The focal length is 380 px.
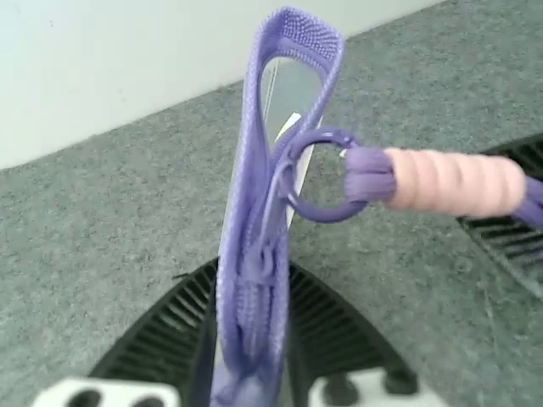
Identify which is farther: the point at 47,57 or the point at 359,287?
the point at 47,57

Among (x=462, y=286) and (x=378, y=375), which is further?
(x=462, y=286)

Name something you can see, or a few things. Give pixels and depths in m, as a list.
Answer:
- pouch (254, 195): 0.112 m
- grey mat (111, 220): 0.324 m

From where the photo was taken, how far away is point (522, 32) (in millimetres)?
421

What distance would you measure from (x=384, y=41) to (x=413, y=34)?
1.39 inches

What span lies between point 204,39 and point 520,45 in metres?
0.34

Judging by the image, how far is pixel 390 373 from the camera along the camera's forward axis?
0.08 meters

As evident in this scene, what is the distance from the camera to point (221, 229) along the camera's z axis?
1.021 ft

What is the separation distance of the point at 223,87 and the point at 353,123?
146 mm

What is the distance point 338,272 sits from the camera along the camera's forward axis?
0.28m

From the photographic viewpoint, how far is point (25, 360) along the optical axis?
0.871 ft

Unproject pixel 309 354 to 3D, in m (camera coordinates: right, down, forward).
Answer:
(0.009, 0.034, 0.087)

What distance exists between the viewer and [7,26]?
1.172ft

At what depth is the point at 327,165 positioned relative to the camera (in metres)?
0.34

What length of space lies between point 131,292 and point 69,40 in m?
0.27

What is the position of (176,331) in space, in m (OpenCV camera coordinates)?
(-0.023, 0.031, 0.095)

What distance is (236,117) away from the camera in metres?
0.38
